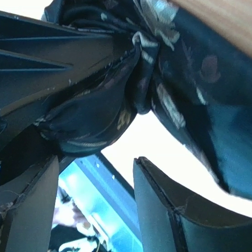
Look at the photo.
Between the surface at (137, 75) and the surface at (61, 24), the distance is 52 millimeters.
Of the pair the surface at (90, 188) and the surface at (38, 147), the one farther out is the surface at (90, 188).
From the camera's viewpoint, the closer of the surface at (216, 223) and the surface at (44, 140) is the surface at (216, 223).
The camera sees the surface at (61, 24) at a depth of 156 millimeters.
Seen from the camera, the surface at (137, 75) lies at a depth of 147 millimeters.
Looking through the camera, the surface at (208, 182) is about 183 millimeters away.
